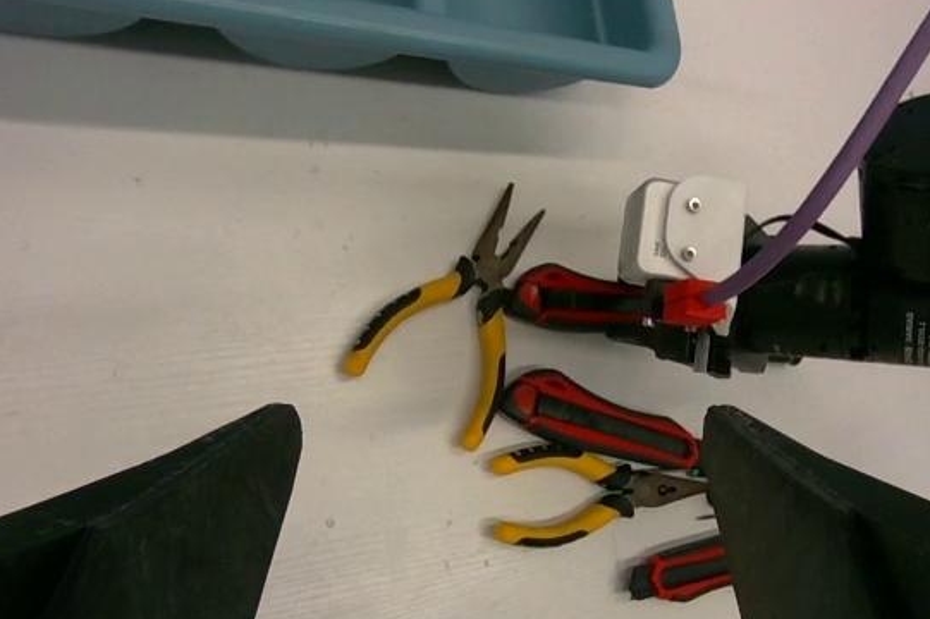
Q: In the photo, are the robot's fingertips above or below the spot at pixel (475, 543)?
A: above
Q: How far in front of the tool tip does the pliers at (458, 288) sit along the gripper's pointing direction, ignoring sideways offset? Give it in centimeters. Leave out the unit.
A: 18.1
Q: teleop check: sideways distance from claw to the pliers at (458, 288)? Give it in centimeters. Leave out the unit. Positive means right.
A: -3.2
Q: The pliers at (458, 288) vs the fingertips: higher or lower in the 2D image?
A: higher
